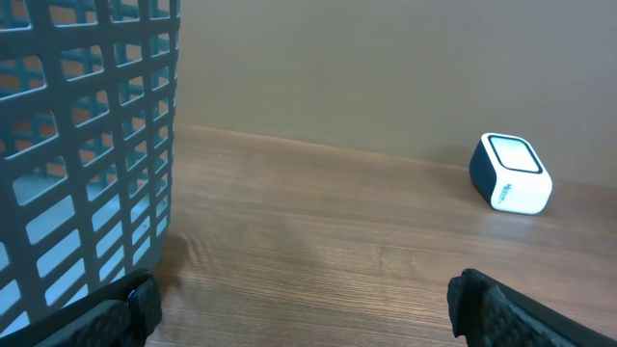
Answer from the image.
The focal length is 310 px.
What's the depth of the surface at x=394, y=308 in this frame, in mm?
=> 303 mm
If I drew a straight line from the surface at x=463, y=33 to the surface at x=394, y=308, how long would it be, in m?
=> 0.45 m
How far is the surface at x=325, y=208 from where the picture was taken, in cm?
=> 43 cm
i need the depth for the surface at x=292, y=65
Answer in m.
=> 0.55 m
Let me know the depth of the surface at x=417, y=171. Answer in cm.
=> 57 cm
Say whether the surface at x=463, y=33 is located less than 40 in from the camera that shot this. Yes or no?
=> yes
